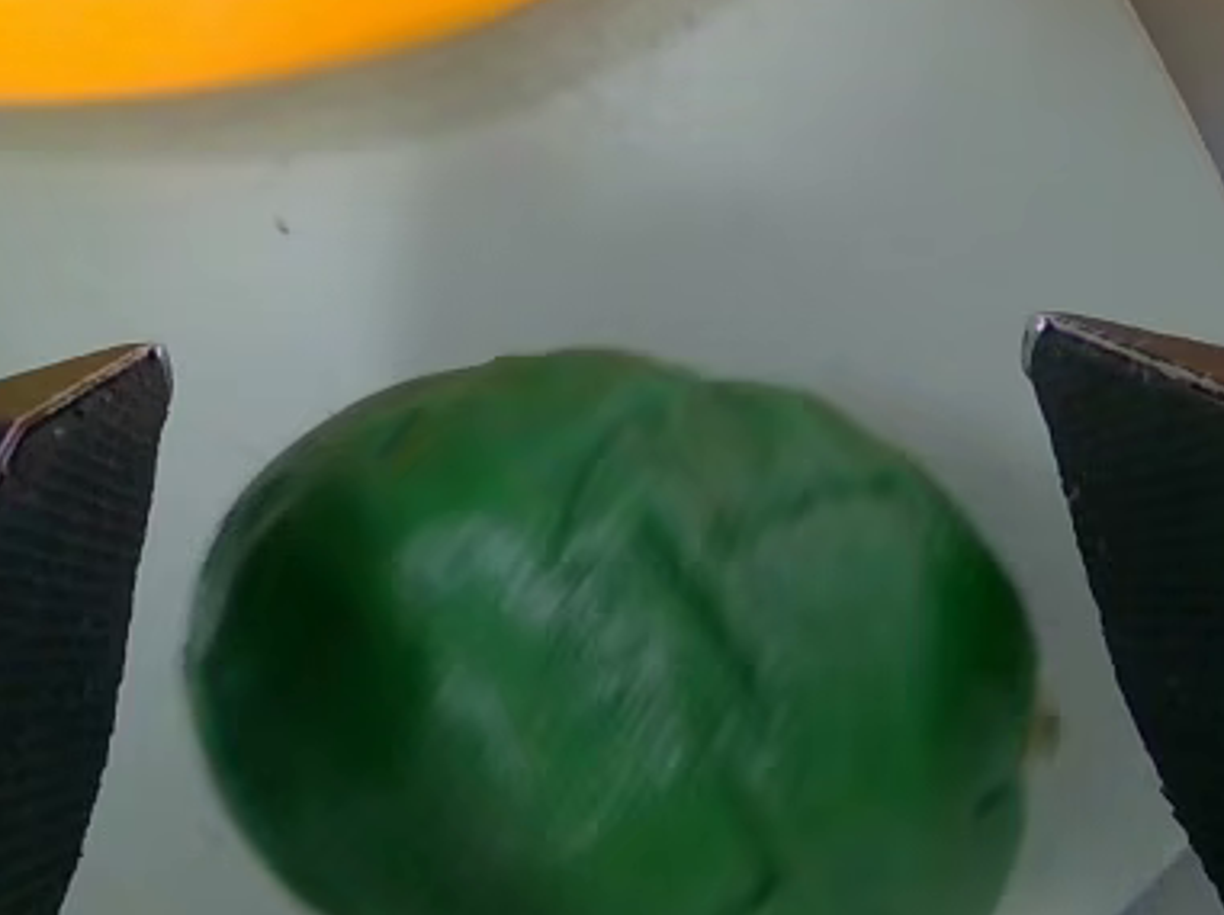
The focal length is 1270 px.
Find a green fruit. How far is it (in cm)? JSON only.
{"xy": [605, 679], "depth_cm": 8.2}
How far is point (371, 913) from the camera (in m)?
0.087
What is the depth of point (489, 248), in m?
0.150
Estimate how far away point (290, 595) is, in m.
0.092
